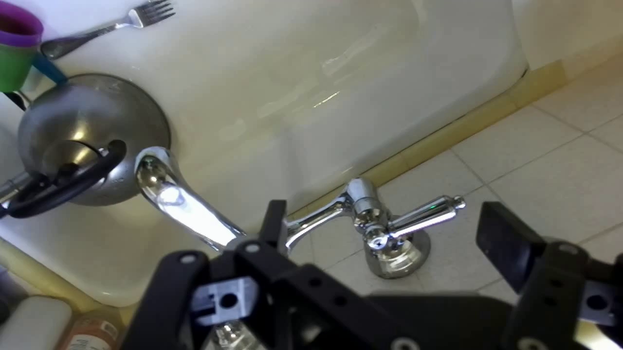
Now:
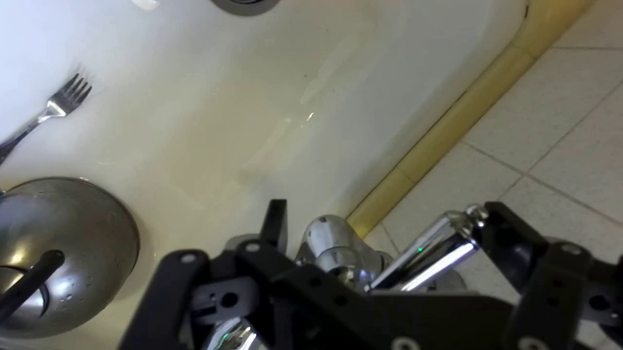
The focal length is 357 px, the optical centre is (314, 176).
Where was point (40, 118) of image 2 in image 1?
[117, 25]
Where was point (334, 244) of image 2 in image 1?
[366, 195]
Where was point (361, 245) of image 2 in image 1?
[380, 199]
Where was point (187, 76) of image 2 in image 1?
[253, 27]
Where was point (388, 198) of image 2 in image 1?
[386, 174]
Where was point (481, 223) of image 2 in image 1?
[459, 206]
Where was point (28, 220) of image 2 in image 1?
[97, 109]
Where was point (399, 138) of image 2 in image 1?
[408, 133]
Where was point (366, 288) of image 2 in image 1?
[387, 222]
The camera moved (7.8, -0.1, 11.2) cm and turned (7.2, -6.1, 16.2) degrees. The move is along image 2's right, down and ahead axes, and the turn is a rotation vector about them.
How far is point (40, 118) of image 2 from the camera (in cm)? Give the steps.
In image 1: (117, 25)
Lens distortion: small
Without the rotation = (117, 25) rotated by (-7.2, 6.1, -16.2) degrees = (144, 131)
Shift in x = 144 - 40 = 104 px
Pixels from centre = 144 - 314 = -170 px
Depth = (focal length * move right - pixels from centre * move ahead) / shift = (357 * 7.8 - (-170) * 11.2) / 104 = (2784.6 - (-1904)) / 104 = 4688.6 / 104 = 45.1 cm
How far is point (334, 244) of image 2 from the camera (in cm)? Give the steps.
In image 1: (366, 195)
Lens distortion: small
Without the rotation = (366, 195) rotated by (-7.2, 6.1, -16.2) degrees = (416, 220)
Shift in x = 416 - 334 = 82 px
Pixels from centre = 416 - 314 = 102 px
Depth = (focal length * move right - pixels from centre * move ahead) / shift = (357 * 7.8 - 102 * 11.2) / 82 = (2784.6 - 1142.4) / 82 = 1642.2 / 82 = 20.0 cm
